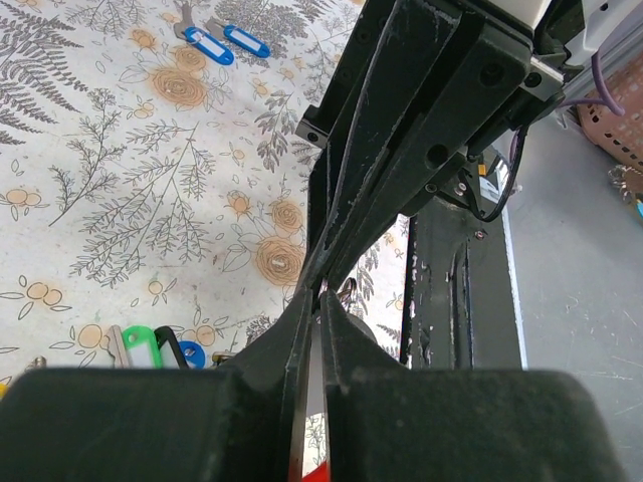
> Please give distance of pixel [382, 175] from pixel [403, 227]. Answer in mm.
224
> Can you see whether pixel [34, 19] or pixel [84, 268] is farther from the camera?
pixel [34, 19]
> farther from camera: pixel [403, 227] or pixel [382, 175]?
pixel [403, 227]
